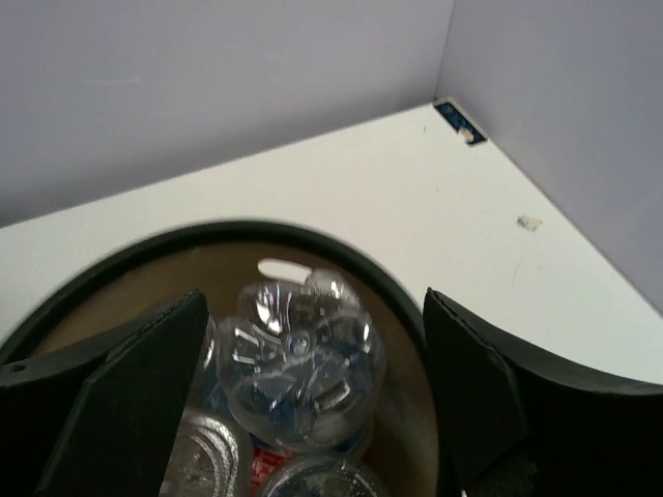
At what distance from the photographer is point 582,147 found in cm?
46.8

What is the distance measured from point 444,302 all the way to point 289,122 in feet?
1.822

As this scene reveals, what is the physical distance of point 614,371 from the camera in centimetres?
40.9

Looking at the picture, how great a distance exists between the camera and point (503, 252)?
49.4cm

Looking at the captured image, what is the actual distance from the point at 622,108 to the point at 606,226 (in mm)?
135

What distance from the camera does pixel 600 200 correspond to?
0.469 metres

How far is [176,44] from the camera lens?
47.9 cm

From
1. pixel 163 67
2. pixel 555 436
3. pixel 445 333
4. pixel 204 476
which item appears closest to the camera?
pixel 555 436

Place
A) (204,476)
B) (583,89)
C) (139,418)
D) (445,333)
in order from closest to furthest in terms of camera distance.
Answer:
1. (139,418)
2. (445,333)
3. (204,476)
4. (583,89)

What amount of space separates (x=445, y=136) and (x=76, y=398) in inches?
24.34

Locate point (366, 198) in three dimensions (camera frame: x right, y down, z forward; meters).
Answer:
(0.046, -0.076, 0.547)

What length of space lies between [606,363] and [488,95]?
15.25 inches

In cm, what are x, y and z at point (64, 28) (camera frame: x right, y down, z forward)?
(-28.2, -23.9, 42.4)

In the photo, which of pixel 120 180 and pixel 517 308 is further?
pixel 120 180

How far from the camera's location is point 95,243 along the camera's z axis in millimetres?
512

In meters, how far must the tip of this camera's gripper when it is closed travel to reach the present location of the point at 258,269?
0.080

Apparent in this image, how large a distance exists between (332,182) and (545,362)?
0.499 metres

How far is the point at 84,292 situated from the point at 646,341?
1.693 feet

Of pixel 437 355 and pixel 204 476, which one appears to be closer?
pixel 437 355

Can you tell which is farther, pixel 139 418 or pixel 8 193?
pixel 8 193

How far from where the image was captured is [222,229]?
0.210 m

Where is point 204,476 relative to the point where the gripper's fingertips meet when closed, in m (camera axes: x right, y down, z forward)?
(-0.047, 0.077, 0.020)

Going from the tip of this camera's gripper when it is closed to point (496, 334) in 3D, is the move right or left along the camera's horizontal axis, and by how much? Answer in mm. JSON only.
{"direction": "right", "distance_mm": 47}

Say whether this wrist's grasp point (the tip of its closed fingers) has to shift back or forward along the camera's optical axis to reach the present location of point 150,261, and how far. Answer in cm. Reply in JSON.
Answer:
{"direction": "forward", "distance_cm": 6.0}

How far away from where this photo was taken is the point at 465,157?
0.587 m

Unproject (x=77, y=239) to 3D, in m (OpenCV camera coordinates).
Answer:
(-0.326, -0.019, 0.515)

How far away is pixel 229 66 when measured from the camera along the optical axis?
0.523 m
